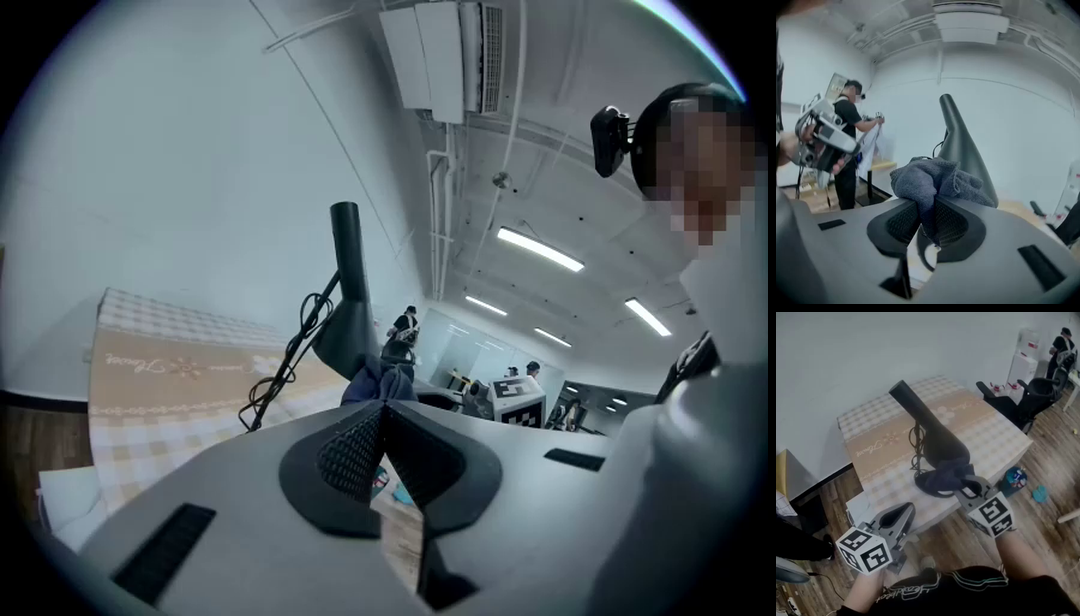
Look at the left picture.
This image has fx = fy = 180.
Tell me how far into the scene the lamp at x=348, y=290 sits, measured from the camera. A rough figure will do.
1 foot.
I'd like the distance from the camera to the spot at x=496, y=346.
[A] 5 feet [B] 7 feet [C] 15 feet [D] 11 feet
[C]
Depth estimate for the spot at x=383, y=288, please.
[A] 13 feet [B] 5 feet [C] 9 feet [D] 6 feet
[C]
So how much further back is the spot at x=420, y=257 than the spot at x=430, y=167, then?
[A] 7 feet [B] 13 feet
[A]
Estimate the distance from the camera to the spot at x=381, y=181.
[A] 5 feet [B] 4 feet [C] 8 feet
[A]
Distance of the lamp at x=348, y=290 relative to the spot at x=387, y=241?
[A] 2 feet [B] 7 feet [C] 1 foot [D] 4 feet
[B]
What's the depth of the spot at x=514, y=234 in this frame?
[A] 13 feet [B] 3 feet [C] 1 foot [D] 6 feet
[D]
